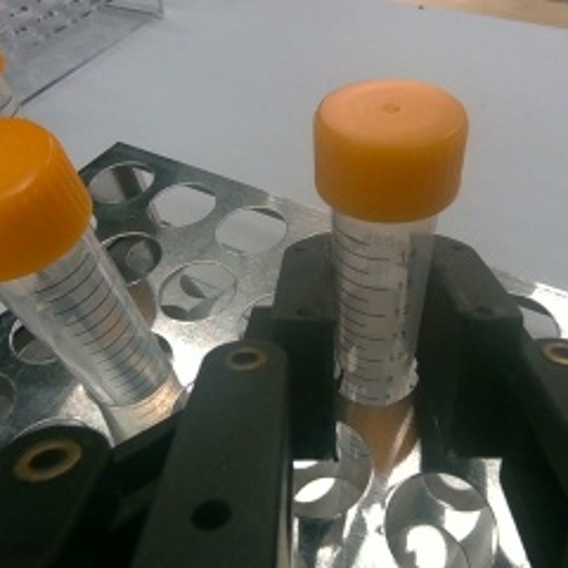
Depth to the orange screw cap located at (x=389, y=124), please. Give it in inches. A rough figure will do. That's 2 in.
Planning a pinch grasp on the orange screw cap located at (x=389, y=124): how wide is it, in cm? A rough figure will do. 2 cm wide.
